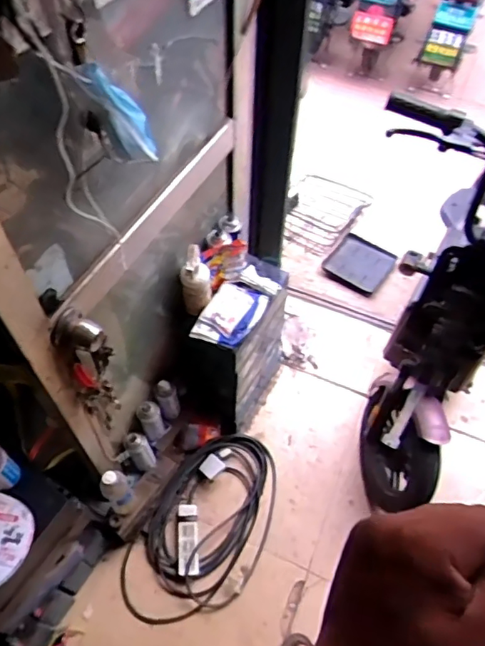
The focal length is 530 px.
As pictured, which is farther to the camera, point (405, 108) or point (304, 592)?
point (304, 592)

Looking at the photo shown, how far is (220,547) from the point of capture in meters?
1.540

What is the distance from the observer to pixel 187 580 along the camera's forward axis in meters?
1.479

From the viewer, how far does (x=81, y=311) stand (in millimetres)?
965

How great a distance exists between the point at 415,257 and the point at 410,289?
1.206 ft

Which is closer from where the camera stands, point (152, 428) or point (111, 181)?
point (111, 181)

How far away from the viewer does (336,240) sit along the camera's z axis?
2.373 m

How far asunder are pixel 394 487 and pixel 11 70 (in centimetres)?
146.9

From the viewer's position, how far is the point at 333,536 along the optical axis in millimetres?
1605

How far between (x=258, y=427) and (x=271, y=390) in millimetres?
160

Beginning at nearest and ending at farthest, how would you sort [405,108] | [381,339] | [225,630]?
[405,108] → [225,630] → [381,339]

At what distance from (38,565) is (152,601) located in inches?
15.94

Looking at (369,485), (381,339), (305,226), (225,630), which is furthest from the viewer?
(305,226)

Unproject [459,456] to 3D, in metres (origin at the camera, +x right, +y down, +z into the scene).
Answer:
(0.743, 0.457, 1.838)

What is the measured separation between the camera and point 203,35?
1009 mm

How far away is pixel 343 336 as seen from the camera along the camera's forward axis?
2107 millimetres

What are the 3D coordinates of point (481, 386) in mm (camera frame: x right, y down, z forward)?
(887, 234, 1991)

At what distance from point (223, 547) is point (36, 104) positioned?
1292 millimetres

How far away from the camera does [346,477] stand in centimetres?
172.2

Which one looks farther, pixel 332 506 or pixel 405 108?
pixel 332 506

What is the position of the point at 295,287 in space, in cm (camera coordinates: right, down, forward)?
(22.0, -14.6, 219.7)

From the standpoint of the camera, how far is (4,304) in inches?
29.60

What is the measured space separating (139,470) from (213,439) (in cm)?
27.2
